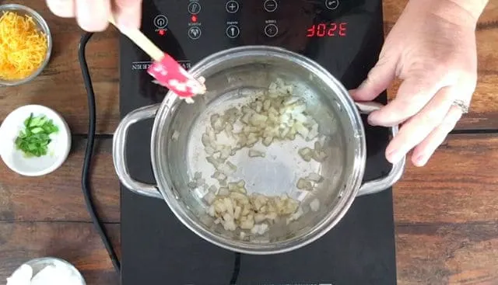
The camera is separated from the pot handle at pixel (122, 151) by 92.5 centimetres.
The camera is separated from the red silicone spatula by 87.9 centimetres.
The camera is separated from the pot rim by 93.3 centimetres.
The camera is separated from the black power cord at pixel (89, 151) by 100.2 centimetres.
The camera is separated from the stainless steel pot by 100.2 centimetres.
